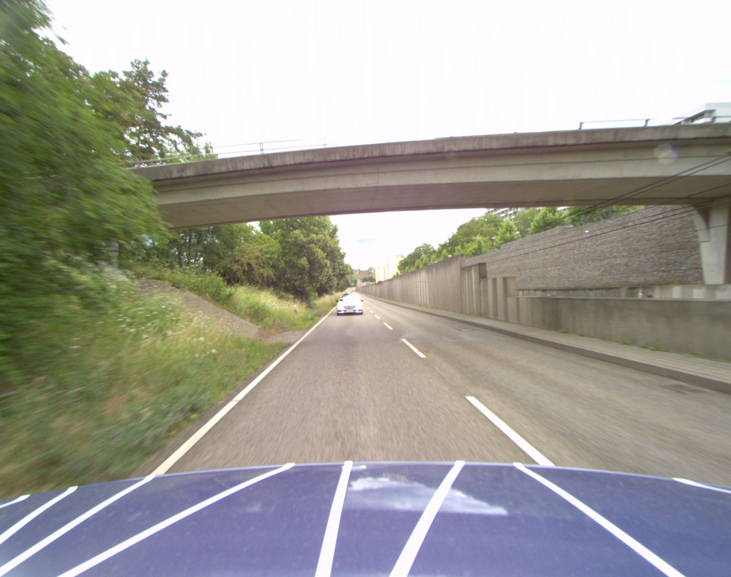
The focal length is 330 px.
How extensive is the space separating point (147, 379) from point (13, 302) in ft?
6.72

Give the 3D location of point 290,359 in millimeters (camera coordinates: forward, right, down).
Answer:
(8445, -1975, 1853)

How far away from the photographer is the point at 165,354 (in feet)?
18.7

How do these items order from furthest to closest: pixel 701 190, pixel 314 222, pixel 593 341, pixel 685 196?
pixel 314 222 → pixel 685 196 → pixel 701 190 → pixel 593 341

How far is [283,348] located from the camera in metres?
9.98

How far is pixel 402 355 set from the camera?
8.56 meters

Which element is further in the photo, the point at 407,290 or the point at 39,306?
the point at 407,290

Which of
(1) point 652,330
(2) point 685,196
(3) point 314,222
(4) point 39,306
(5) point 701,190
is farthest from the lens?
(3) point 314,222

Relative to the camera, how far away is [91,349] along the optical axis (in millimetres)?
5145

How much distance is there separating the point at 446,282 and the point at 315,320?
860cm

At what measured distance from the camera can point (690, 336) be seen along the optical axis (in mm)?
6166

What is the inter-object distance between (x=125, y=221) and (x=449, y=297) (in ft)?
61.8

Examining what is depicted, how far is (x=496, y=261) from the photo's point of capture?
120 ft

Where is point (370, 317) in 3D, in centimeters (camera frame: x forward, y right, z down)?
(2099, 25, 187)

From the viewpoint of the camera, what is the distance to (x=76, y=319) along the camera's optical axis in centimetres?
456

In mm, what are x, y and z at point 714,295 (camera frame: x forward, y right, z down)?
(14442, 14372, 283)

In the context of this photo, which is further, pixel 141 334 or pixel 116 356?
pixel 141 334

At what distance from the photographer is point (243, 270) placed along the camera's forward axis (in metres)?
23.3

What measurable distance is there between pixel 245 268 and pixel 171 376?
19327 mm

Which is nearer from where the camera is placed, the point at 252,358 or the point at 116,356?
the point at 116,356

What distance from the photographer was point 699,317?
238 inches

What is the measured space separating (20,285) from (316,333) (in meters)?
10.6

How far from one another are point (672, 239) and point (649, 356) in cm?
1422
